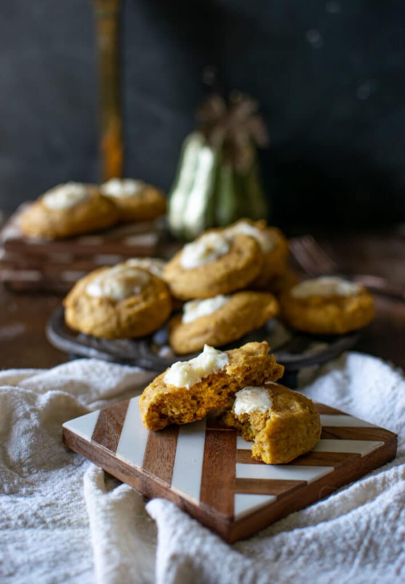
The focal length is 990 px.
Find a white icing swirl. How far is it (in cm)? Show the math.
Location: (325, 287)
Edge pixels: (291, 289), (359, 286)
Size in pixels = sqrt((359 - 291)^2 + (289 - 286)^2) = 68 px
True size: about 4.0 cm
Distance = focal length * true size / size in pixels = 990 * 4.0 / 68 = 58.2 cm
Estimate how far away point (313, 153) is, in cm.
89.1
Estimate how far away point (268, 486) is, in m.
0.424
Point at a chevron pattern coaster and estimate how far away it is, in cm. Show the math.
Location: (227, 464)
Edge pixels: (65, 443), (392, 457)
Size in pixels = sqrt((392 - 65)^2 + (457 - 443)^2) = 327 px
True size: about 14.5 cm
Distance = focal length * true size / size in pixels = 990 * 14.5 / 327 = 43.9 cm
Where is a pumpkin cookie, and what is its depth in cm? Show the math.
Location: (205, 384)
Edge pixels: (141, 412), (272, 355)
Size in pixels = sqrt((272 - 141)^2 + (412 - 355)^2) = 143 px
True size: about 6.6 cm
Distance = focal length * true size / size in pixels = 990 * 6.6 / 143 = 45.7 cm
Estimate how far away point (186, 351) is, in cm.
54.1
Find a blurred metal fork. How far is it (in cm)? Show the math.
Location: (311, 256)
Edge pixels: (291, 239), (332, 273)
Size in pixels = sqrt((332 - 291)^2 + (273 - 239)^2) = 53 px
True size: about 3.9 cm
Distance = focal length * true size / size in pixels = 990 * 3.9 / 53 = 72.8 cm
